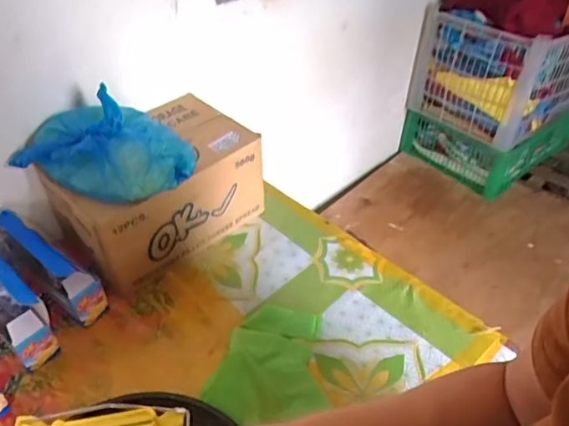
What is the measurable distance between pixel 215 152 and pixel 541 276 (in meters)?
0.887

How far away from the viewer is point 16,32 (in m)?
0.624

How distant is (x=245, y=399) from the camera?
23.95 inches

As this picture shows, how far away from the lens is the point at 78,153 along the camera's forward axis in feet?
2.095

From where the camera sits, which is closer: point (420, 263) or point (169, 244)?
point (169, 244)

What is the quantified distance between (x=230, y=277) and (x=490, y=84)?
1.055 metres

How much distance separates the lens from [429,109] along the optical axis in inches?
61.42

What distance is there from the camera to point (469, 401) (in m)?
0.439

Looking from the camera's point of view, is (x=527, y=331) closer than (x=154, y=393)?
No

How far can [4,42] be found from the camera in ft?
2.037

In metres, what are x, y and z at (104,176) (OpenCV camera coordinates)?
(-0.231, -0.046, 0.644)

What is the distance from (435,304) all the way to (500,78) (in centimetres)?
93.3

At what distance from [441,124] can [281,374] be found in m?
1.113

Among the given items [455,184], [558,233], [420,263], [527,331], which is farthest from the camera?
[455,184]

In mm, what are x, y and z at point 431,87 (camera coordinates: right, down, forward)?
(464, -397, 1616)

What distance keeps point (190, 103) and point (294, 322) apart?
39.8cm

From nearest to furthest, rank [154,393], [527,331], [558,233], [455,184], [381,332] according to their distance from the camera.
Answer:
[154,393] < [381,332] < [527,331] < [558,233] < [455,184]

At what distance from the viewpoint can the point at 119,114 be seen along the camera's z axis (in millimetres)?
668

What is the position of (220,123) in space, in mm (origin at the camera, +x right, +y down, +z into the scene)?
(-102, -143, 810)

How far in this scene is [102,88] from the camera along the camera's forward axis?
0.667 meters

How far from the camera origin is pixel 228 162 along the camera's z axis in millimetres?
754

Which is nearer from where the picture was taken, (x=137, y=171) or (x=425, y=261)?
(x=137, y=171)

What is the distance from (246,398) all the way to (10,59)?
1.695 feet
